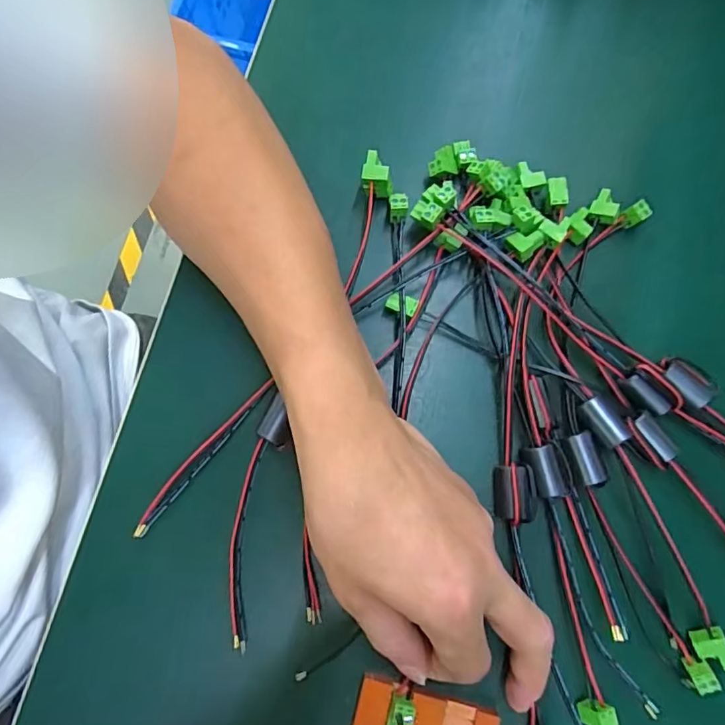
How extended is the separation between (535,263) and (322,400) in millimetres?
163

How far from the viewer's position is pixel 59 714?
0.260 metres

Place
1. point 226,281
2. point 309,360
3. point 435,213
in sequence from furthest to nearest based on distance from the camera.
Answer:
point 435,213 > point 226,281 > point 309,360

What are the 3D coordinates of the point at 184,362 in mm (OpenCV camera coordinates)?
(-105, 0, 300)

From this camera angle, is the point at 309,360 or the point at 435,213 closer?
the point at 309,360

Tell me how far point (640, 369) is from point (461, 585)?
0.162 metres

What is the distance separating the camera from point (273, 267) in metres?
0.236

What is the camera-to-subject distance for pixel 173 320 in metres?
0.295

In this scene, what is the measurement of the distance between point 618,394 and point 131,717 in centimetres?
31.8

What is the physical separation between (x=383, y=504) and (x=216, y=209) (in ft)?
0.521

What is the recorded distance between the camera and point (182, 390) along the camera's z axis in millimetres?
302

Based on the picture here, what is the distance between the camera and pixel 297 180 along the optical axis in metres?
0.263

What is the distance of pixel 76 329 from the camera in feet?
1.408

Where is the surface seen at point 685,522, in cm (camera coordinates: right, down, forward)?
(18.5, 9.1, 29.5)

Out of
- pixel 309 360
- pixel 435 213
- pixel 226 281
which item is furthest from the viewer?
pixel 435 213

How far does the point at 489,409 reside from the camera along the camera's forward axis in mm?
302

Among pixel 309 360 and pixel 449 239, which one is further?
pixel 449 239

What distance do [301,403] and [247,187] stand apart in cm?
10.7

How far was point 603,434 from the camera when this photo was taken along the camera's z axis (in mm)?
281

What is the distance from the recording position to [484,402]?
0.303m

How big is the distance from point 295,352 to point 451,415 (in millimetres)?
115

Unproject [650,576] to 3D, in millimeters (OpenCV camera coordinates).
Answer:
(160, 119, 286)
